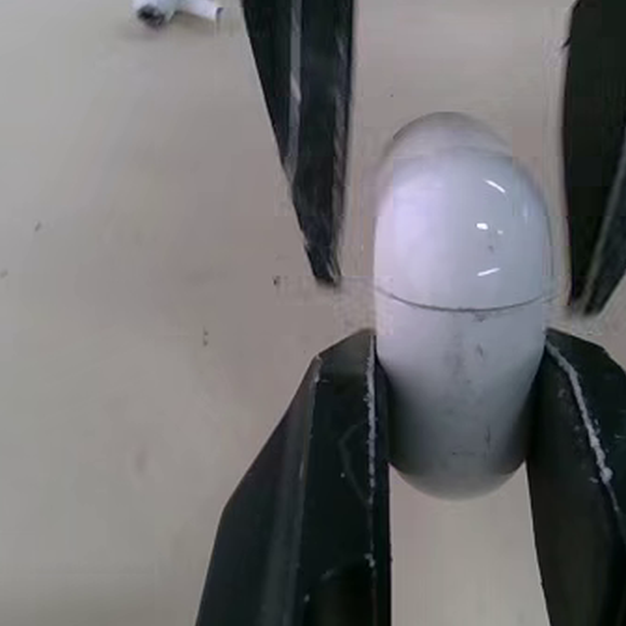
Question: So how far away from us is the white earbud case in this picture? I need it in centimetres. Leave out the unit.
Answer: 7

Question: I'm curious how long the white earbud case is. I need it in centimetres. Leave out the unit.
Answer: 4

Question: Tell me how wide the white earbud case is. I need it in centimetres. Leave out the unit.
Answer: 2

